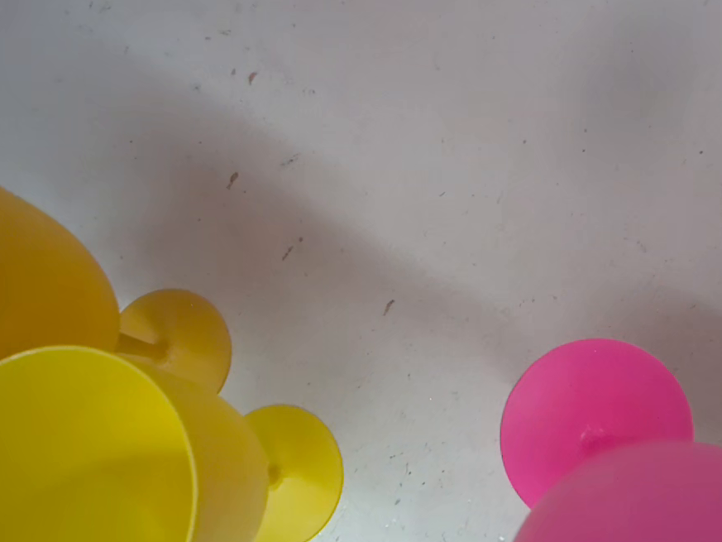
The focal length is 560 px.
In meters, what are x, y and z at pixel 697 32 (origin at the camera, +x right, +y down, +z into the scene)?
(0.211, -0.140, 0.333)

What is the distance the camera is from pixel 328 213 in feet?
1.157

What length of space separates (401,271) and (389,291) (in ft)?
0.043

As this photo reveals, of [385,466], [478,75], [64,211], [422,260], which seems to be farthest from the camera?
[64,211]

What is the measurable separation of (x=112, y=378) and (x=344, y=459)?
0.501 feet

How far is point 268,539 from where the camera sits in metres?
0.306

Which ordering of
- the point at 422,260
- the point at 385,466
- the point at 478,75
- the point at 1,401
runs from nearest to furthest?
1. the point at 1,401
2. the point at 385,466
3. the point at 422,260
4. the point at 478,75

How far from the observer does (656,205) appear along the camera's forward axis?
0.309 metres

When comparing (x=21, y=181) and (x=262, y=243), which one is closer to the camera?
(x=262, y=243)

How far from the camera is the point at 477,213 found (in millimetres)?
332

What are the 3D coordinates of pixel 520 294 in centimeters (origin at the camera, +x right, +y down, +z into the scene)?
(9.3, 1.3, 31.3)

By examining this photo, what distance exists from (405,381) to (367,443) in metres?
0.039

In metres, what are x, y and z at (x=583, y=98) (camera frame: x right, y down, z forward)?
(0.138, -0.099, 0.338)

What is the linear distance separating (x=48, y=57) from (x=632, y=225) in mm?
381

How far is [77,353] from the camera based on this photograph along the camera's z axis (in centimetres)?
17.6

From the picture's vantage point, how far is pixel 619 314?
0.297m

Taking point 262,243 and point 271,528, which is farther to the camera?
point 262,243

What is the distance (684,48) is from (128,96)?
13.73 inches

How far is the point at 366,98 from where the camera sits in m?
0.368

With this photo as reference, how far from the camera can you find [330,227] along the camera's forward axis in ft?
1.148

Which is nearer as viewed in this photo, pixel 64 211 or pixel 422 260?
pixel 422 260

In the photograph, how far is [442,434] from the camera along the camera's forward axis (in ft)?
0.990

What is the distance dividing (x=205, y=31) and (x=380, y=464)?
0.919 ft
